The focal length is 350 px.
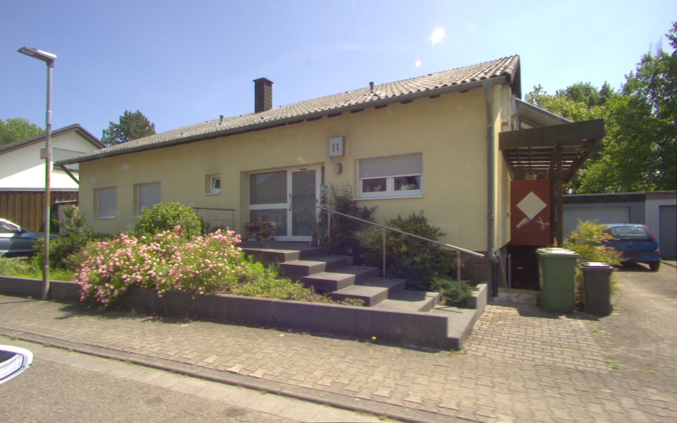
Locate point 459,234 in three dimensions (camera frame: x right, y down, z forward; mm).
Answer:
(2535, 332, 7299)

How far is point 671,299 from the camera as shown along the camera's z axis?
282 inches

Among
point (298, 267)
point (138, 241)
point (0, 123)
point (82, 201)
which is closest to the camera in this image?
point (298, 267)

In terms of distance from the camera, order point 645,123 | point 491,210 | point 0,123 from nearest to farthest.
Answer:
1. point 491,210
2. point 645,123
3. point 0,123

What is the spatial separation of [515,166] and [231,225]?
31.4ft

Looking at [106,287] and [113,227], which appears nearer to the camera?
[106,287]

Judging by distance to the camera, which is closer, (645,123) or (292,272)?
(292,272)

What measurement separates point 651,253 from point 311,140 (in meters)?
11.0

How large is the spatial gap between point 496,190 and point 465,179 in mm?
627

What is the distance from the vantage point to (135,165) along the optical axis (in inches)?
509

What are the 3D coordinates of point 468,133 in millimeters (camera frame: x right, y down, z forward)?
(2705, -1700, 7222)

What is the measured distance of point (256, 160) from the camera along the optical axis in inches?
396

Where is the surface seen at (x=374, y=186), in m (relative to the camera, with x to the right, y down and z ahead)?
(1.07, -0.92, 10.45)

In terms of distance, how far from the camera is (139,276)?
5771 mm

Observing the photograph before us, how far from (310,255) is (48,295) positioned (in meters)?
5.34

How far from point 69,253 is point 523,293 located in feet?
52.0

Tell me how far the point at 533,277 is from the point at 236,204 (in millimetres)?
11614

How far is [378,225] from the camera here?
22.4 feet

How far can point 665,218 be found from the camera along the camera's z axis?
48.0 ft

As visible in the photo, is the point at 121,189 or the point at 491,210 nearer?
the point at 491,210

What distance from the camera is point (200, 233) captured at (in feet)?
25.8

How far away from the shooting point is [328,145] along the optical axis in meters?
8.89

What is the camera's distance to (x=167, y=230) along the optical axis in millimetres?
7637
